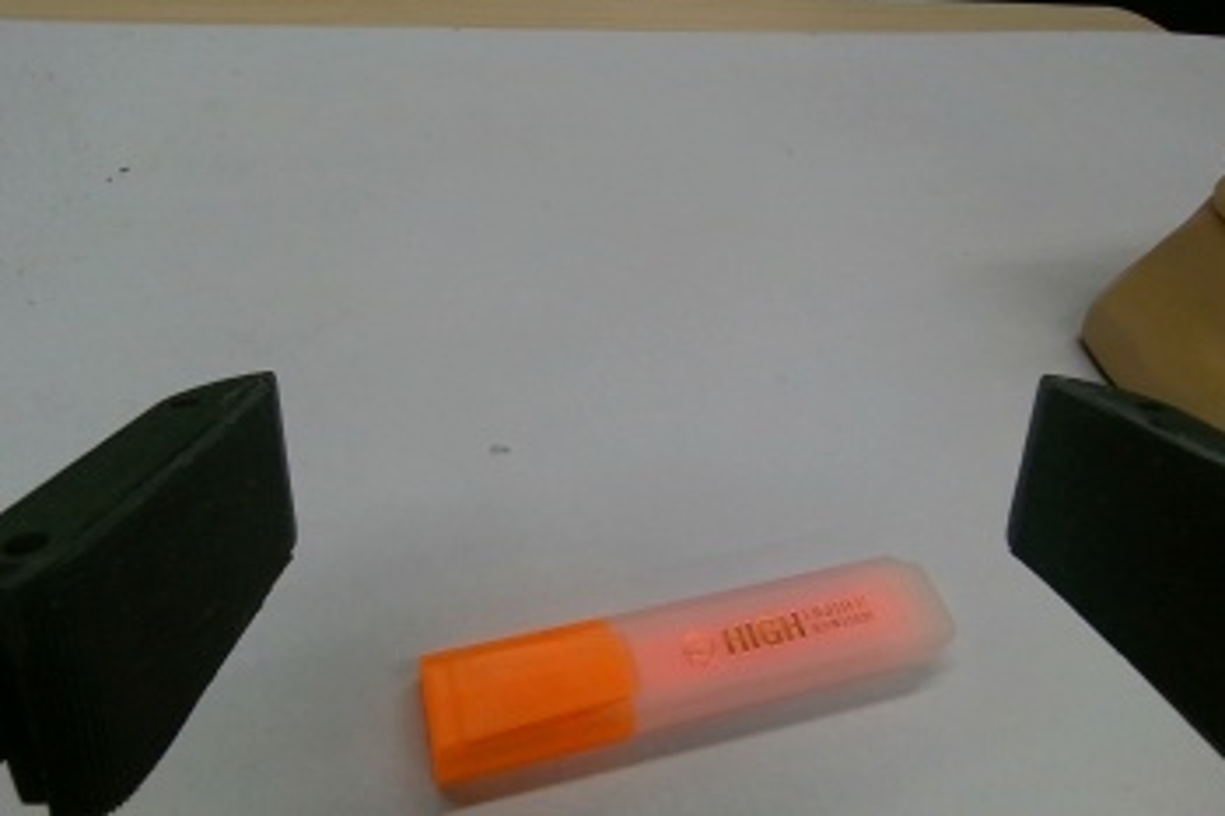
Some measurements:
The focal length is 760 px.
Prompt: The highlighter at (544, 695): how wide in cm? Just the number.
Response: 2.4

